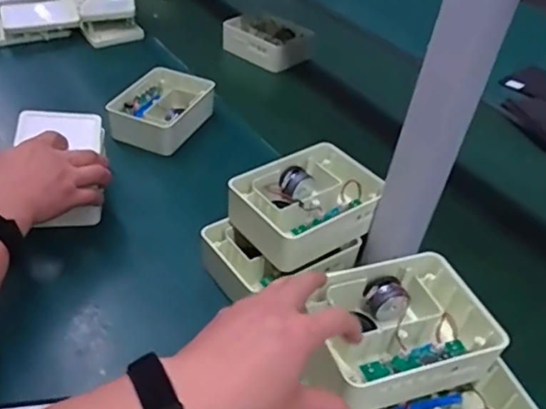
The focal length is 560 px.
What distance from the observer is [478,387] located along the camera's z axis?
518 millimetres

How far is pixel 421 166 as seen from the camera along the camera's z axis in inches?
20.93

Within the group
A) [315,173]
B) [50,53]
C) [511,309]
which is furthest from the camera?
[50,53]

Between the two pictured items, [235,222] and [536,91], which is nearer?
[235,222]

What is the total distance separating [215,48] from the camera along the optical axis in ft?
3.538

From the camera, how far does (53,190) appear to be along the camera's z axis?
53.6 centimetres

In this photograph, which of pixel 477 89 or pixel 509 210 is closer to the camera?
pixel 477 89

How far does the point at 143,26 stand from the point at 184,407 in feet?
2.844

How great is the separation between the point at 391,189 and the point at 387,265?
8.2cm

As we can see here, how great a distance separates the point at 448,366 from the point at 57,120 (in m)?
0.517

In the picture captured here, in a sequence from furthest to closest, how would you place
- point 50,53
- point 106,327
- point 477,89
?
point 50,53 → point 106,327 → point 477,89

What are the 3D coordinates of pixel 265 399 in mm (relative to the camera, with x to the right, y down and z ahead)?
(-5, 120, 348)

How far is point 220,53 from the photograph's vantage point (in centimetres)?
105.2

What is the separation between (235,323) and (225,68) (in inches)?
29.16

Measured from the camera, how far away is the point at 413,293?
1.719 ft

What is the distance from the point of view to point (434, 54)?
0.475m

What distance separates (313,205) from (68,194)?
0.823 feet

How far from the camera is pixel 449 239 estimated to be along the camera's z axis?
2.538 ft

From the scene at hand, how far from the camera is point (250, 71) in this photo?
1.024 meters

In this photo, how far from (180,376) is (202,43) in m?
0.850

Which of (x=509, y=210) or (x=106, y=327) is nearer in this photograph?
(x=106, y=327)

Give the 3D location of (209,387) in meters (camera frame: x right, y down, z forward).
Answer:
(-0.038, 0.108, 0.327)

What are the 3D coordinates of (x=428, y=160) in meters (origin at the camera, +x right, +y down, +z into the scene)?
(0.138, -0.040, 0.528)
